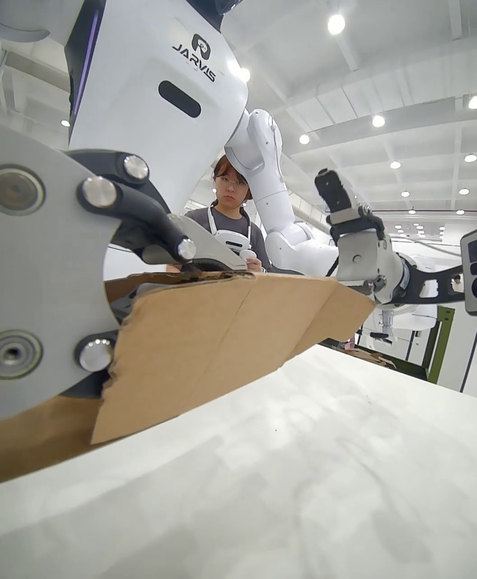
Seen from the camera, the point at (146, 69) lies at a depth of 10.7 inches.
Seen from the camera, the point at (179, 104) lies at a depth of 12.6 inches.
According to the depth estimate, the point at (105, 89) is 10.9 inches from the camera.
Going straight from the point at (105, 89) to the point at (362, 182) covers 282.0 inches.
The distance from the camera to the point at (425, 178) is 207.1 inches.
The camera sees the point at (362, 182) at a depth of 237.1 inches.
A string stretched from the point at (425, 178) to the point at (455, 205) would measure 59.6 inches.
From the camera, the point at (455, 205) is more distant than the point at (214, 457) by 217.9 inches.
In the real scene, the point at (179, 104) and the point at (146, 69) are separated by 2.4 inches, point to point.
